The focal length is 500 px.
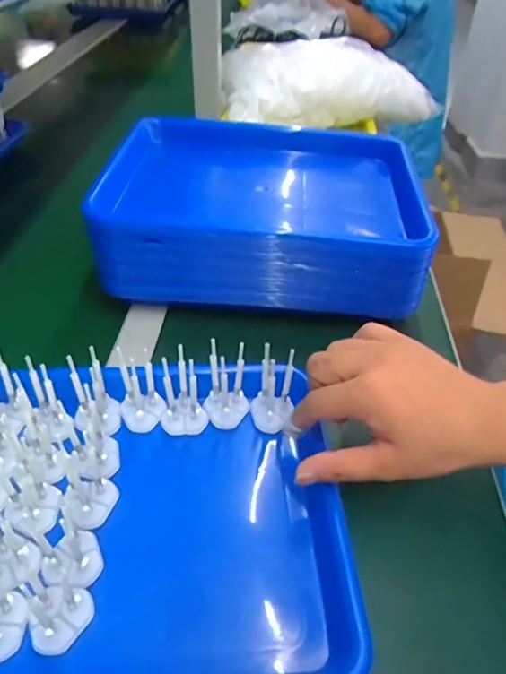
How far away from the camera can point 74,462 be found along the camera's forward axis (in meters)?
0.377

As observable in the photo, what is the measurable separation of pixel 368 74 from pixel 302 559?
27.97 inches

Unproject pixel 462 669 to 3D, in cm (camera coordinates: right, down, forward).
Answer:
(13.0, 20.7, 31.3)

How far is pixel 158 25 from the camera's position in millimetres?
1531

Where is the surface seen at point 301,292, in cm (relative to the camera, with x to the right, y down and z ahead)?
(4.8, -4.4, 49.9)

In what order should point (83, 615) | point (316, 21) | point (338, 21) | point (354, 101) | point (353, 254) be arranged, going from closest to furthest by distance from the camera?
point (83, 615), point (353, 254), point (354, 101), point (338, 21), point (316, 21)

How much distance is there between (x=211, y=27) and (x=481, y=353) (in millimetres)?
1177

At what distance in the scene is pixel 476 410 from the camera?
324 mm

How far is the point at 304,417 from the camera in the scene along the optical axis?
0.370 metres

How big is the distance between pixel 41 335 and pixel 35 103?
4.091 ft

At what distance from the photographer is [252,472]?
1.319 ft

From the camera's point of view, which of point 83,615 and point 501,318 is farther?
point 501,318

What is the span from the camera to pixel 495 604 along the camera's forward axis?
13.45 inches

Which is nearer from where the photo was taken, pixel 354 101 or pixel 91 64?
pixel 354 101

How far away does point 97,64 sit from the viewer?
1.635 m

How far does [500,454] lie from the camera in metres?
0.323

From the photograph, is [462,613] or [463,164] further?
[463,164]

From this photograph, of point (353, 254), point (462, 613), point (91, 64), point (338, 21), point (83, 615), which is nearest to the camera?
point (83, 615)

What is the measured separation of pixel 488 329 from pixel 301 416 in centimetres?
98.8

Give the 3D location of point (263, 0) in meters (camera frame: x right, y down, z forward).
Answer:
(0.030, -0.970, 1.452)

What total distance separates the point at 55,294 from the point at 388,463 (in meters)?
0.661

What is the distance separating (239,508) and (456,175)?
234.9 centimetres

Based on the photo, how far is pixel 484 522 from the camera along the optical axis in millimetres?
382
